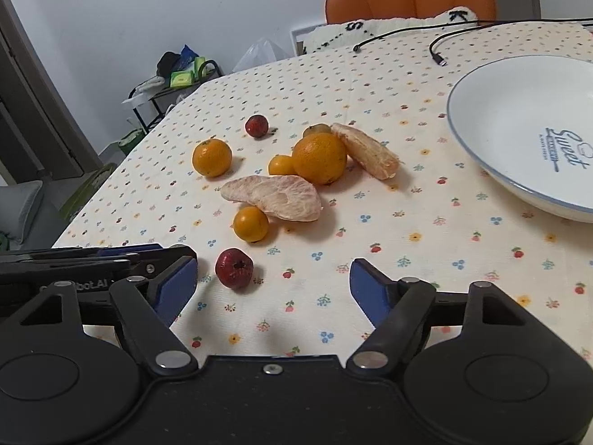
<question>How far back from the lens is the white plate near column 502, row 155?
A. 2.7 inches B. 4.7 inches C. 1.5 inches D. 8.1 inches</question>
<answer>D. 8.1 inches</answer>
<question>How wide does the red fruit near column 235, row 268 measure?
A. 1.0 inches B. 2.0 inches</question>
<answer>A. 1.0 inches</answer>
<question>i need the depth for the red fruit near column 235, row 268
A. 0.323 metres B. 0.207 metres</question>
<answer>B. 0.207 metres</answer>
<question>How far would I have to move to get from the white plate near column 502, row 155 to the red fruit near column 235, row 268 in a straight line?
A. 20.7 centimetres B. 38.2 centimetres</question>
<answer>A. 20.7 centimetres</answer>
